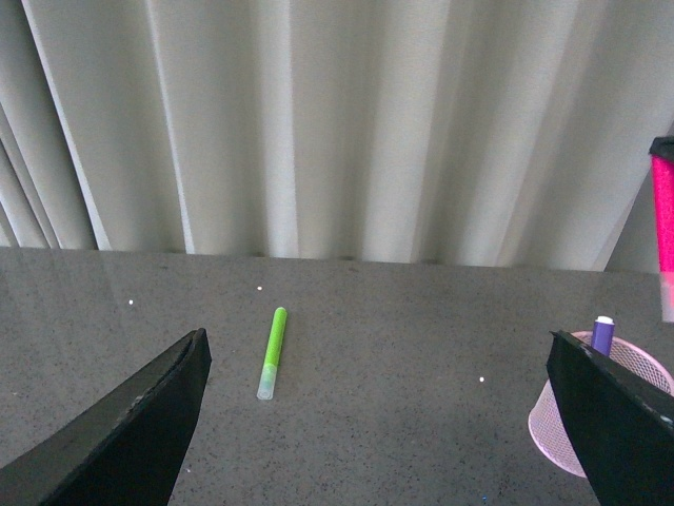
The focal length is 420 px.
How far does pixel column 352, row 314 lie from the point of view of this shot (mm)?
549 mm
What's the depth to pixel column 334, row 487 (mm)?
355 mm
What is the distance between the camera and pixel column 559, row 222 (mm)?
659 mm
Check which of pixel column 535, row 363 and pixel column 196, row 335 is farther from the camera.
pixel column 535, row 363
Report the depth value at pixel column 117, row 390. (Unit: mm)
76 mm
